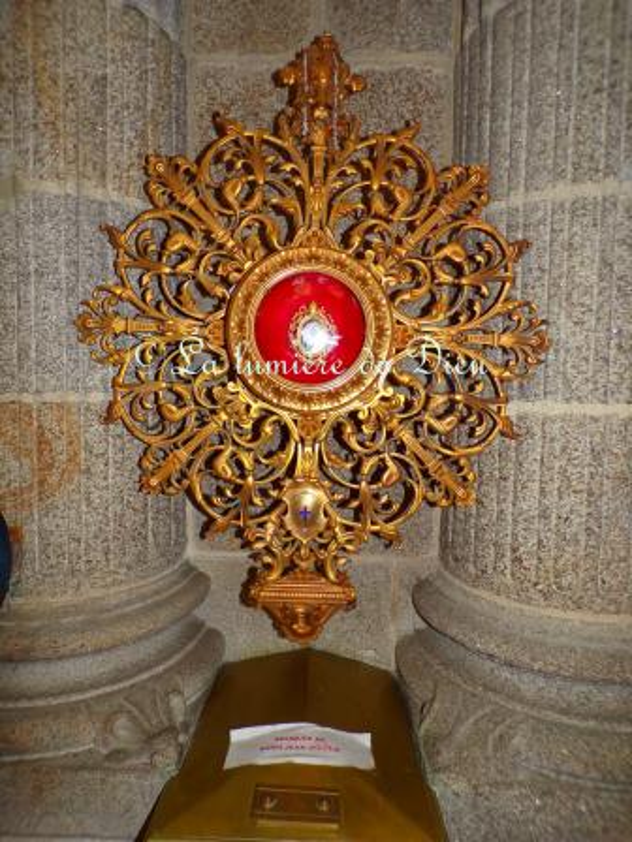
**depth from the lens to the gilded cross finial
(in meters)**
0.873 m

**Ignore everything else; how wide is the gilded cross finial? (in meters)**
0.102 m

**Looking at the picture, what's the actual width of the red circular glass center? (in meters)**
0.132 m

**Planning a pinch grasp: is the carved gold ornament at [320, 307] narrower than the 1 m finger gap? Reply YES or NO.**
YES

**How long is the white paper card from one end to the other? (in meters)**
0.165 m

